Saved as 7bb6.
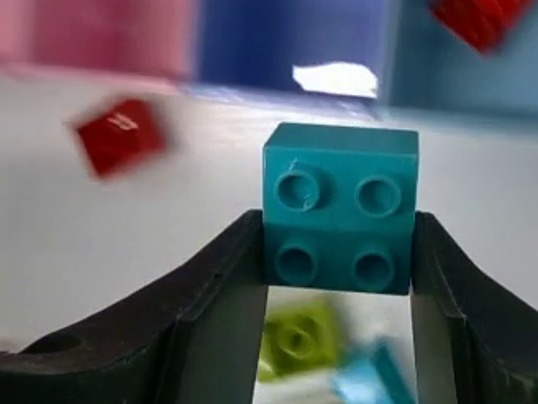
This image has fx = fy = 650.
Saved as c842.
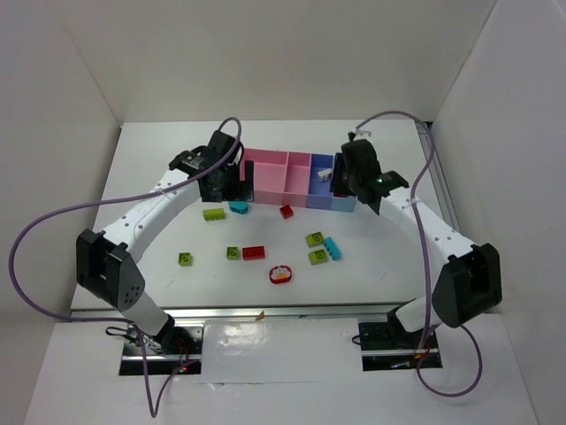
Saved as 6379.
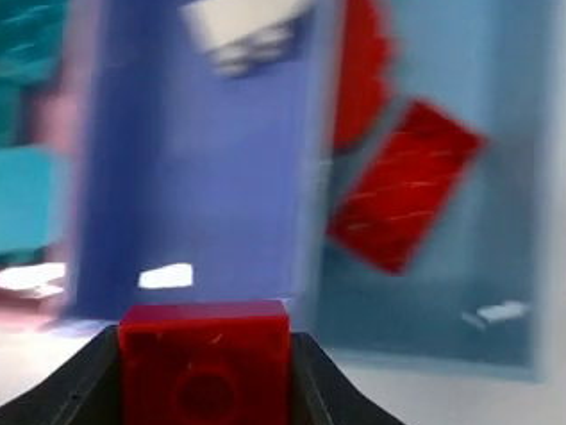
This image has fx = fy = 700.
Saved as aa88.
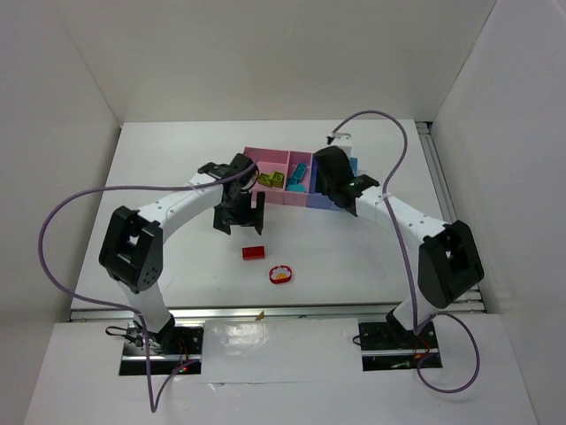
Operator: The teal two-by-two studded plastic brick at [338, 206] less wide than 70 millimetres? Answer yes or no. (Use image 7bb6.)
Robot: yes
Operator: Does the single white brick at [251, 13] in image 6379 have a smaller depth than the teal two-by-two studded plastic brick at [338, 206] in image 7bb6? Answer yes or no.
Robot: no
